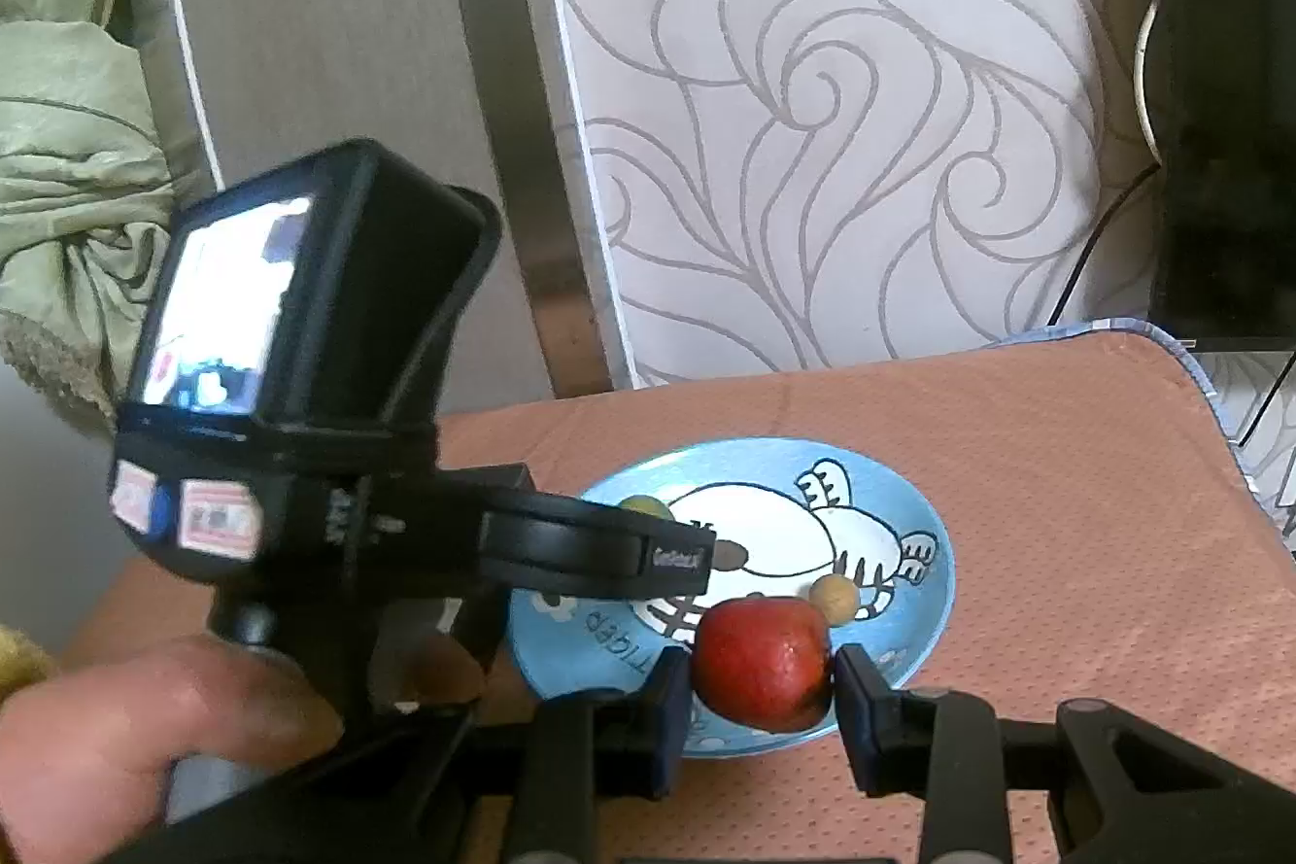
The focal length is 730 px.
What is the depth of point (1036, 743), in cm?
8.7
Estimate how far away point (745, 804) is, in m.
0.262
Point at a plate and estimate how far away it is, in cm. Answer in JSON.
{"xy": [916, 590], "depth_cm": 32.1}
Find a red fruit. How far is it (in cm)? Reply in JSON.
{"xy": [764, 674], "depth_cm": 13.4}
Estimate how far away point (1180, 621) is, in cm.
30.1
